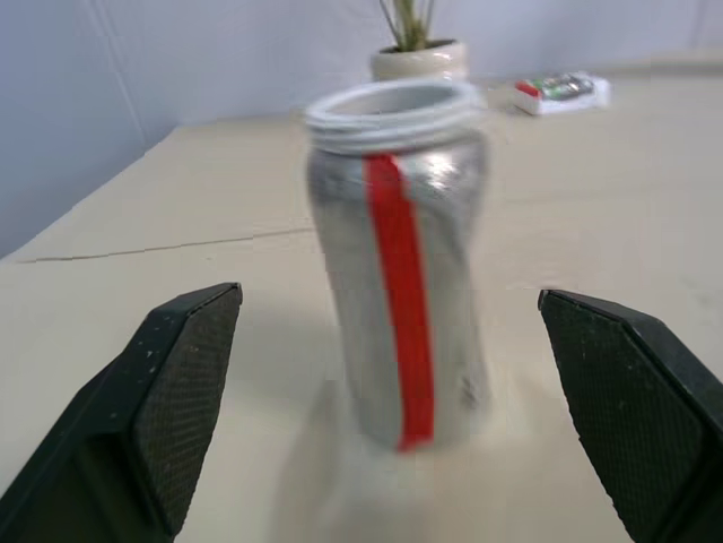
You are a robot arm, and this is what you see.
Looking at point (393, 417) and point (153, 348), the one further back is point (393, 417).
Seen from the camera, point (419, 264) lies at a depth of 3.5 inches.
The distance between the lens and point (511, 494) is 4.3 inches.
